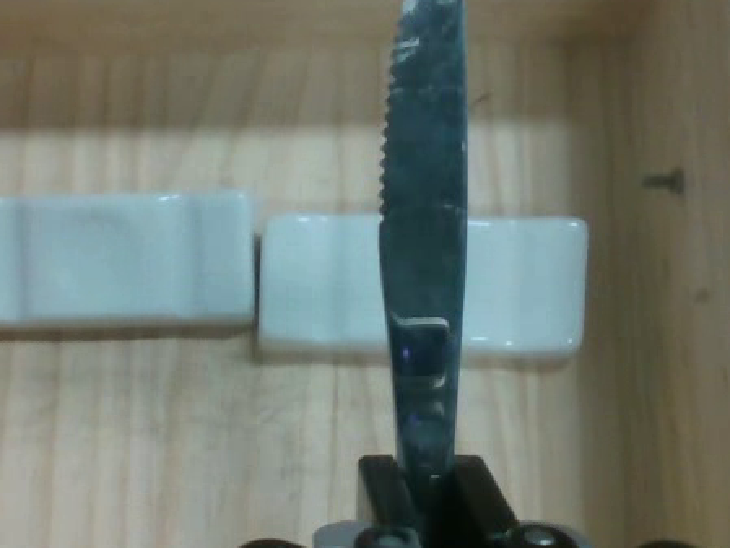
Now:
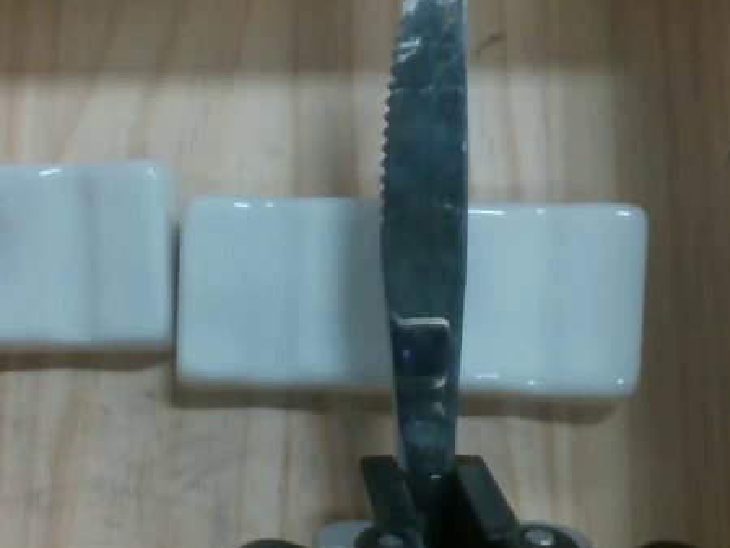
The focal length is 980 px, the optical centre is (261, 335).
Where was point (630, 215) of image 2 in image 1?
[576, 225]
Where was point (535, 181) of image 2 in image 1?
[512, 202]
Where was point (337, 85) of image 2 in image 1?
[369, 133]
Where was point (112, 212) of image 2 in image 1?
[212, 226]
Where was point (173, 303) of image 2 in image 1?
[254, 290]
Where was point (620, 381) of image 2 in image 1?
[570, 341]
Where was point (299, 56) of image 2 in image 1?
[341, 112]
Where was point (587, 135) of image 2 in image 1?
[550, 169]
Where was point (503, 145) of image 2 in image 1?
[489, 176]
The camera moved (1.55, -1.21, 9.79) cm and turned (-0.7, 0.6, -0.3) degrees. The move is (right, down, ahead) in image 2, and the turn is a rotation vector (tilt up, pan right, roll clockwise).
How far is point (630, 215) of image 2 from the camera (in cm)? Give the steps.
Match in image 1: (576, 225)
Lens distortion: small
With the camera's turn undone = (576, 225) rotated by (0.7, -0.6, 0.3) degrees = (566, 215)
Shift in x = 566 − 630 = -64 px
Pixels from centre = 566 − 261 = 305 px
Depth = (focal length × move right − pixels from centre × move ahead) ÷ shift = (980 × 1.55 − 305 × 9.79) ÷ (-64) = (1519 − 2985.95) ÷ (-64) = -1466.95 ÷ (-64) = 22.9 cm
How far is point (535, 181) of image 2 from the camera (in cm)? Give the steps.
Match in image 1: (512, 202)
Lens distortion: small
With the camera's turn undone = (512, 202) rotated by (0.7, -0.6, 0.3) degrees = (502, 191)
Shift in x = 502 − 535 = -33 px
Pixels from centre = 502 − 261 = 241 px
Depth = (focal length × move right − pixels from centre × move ahead) ÷ shift = (980 × 1.55 − 241 × 9.79) ÷ (-33) = (1519 − 2359.39) ÷ (-33) = -840.39 ÷ (-33) = 25.5 cm
